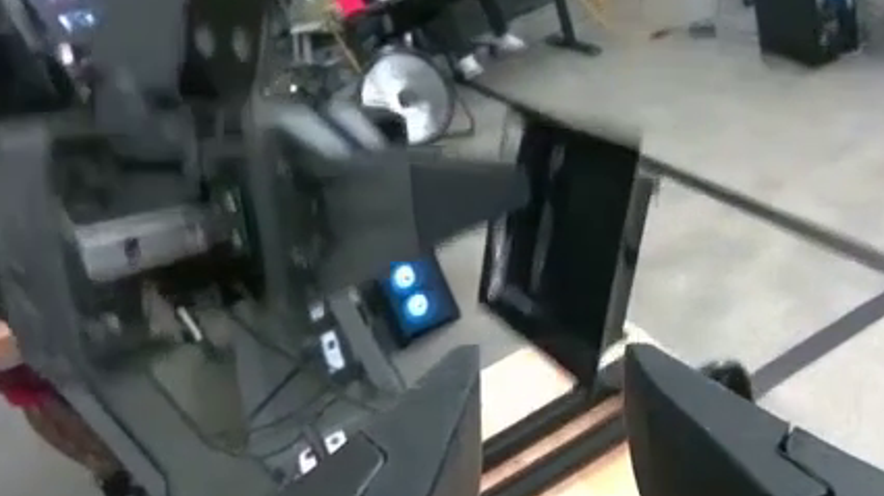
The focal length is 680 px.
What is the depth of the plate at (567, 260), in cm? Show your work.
True span ≈ 6.5 cm
Edges: (539, 349), (588, 130)
Span in the image = √((588 - 539)² + (349 - 130)²) = 224 px
Depth = focal length · true span / span in the image = 680 · 6.5 / 224 = 19.7 cm
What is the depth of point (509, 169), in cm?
19.6
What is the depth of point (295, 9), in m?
4.02
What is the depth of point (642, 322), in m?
2.13
